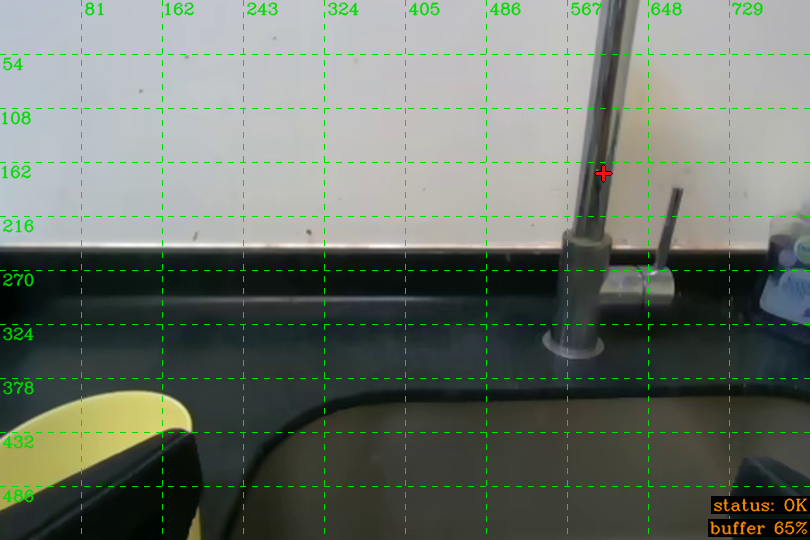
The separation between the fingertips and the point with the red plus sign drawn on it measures 27 centimeters.
